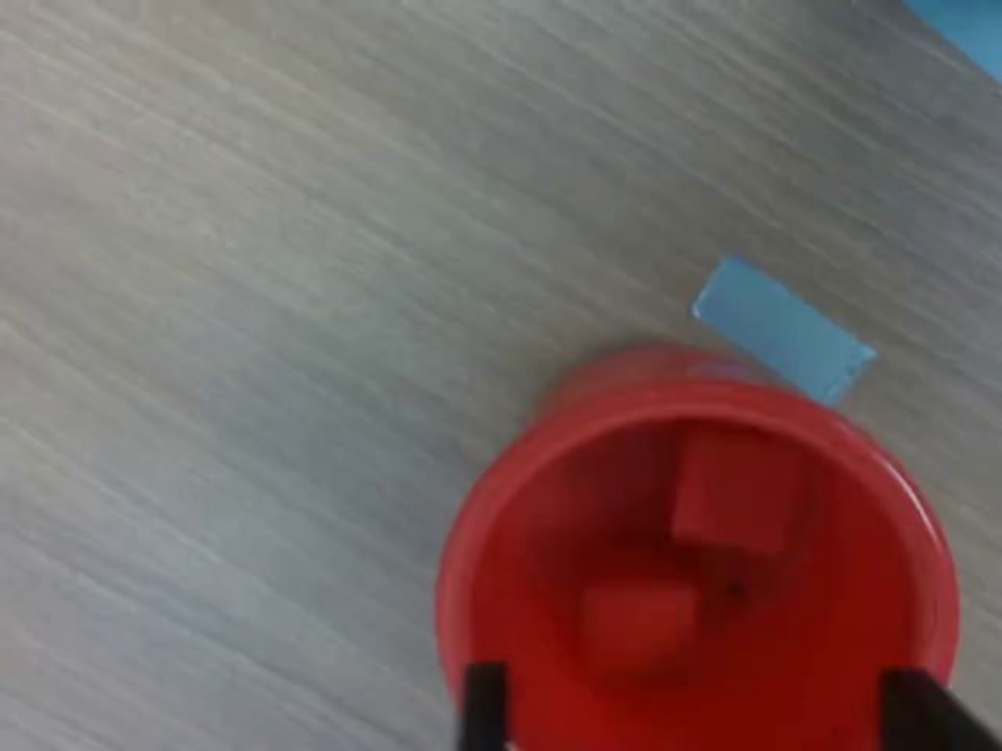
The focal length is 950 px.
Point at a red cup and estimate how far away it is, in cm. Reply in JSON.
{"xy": [697, 571], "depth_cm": 24.5}
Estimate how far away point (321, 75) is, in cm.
23.2
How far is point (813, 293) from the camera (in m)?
0.234
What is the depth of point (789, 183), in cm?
22.8
